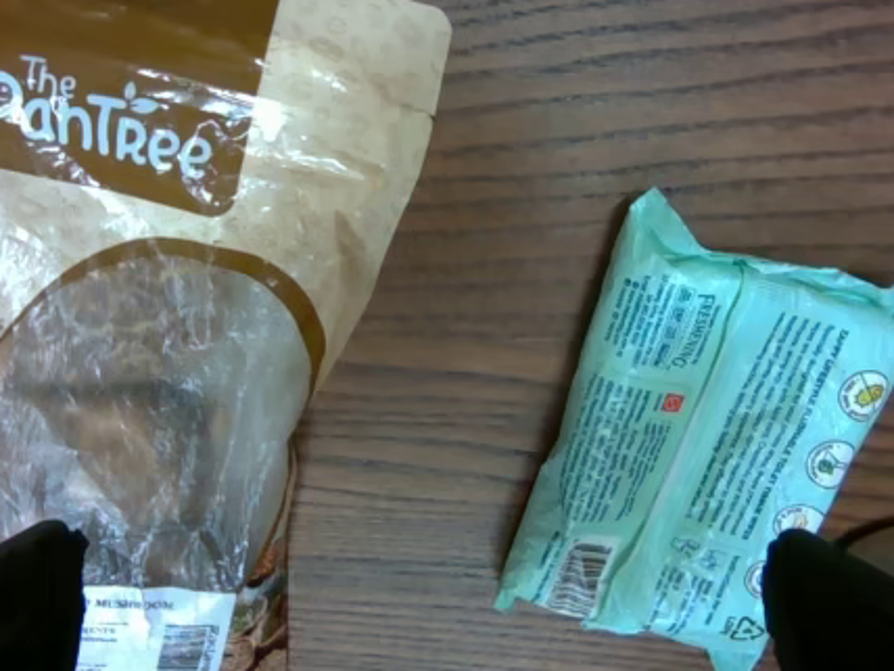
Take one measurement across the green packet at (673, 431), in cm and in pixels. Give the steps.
True span ≈ 7.2 cm
Opposite edges: (570, 396), (837, 488)
Apparent span = √((837 − 570)² + (488 − 396)²) = 282 px
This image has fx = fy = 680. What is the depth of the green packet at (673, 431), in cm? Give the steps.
Depth = focal length × true span ÷ apparent span = 680 × 7.2 ÷ 282 = 17.4 cm
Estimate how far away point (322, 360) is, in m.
0.187
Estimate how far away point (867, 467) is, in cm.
19.9
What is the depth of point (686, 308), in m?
0.165
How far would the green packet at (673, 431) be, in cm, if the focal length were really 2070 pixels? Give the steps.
Depth = focal length × true span ÷ apparent span = 2070 × 7.2 ÷ 282 = 52.9 cm
